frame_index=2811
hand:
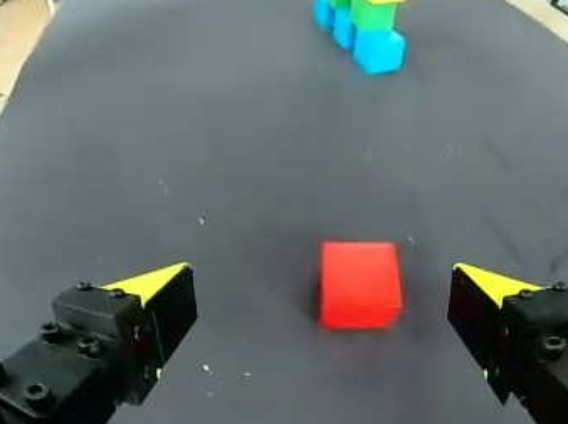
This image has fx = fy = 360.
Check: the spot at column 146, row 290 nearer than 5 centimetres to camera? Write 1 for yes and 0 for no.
0

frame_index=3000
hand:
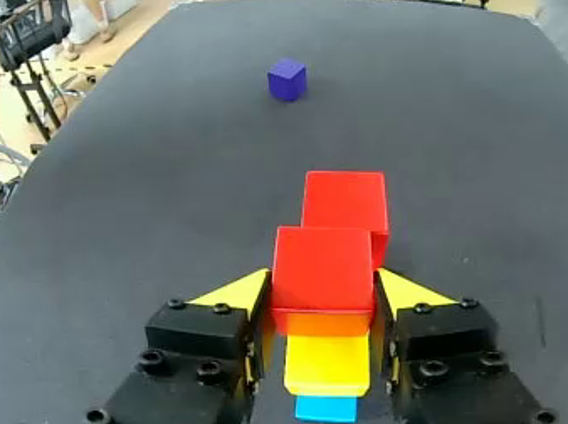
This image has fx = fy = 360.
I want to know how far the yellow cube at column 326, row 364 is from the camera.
12.2 centimetres.

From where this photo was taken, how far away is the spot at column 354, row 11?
48.6 centimetres.

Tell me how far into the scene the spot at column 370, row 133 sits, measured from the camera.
31.7 centimetres.

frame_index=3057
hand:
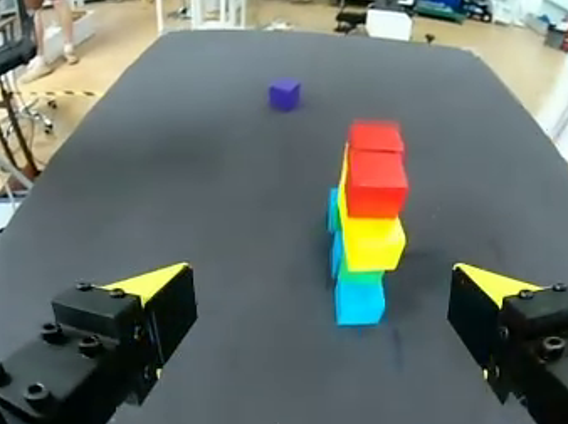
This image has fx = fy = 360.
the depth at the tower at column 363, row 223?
20.7 centimetres.

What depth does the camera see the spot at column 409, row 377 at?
22.1 centimetres.

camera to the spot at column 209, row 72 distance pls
52.2 centimetres.

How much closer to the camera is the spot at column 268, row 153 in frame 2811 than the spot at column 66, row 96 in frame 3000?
153.5 centimetres.

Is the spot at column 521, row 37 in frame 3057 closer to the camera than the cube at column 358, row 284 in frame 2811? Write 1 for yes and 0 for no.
0

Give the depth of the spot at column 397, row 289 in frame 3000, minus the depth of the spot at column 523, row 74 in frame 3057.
-215.9 centimetres.

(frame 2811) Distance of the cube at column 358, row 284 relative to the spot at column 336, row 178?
8.4 centimetres.

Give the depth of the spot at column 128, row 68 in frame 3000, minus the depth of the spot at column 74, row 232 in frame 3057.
14.0 centimetres.

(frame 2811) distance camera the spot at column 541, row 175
19.5 centimetres.

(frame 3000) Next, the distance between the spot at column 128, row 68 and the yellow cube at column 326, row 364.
47.6 centimetres.

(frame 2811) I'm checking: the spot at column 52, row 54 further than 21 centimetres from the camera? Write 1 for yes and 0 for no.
1

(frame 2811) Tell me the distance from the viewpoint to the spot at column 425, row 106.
23.9 centimetres.

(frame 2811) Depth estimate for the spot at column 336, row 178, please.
20.2 centimetres.

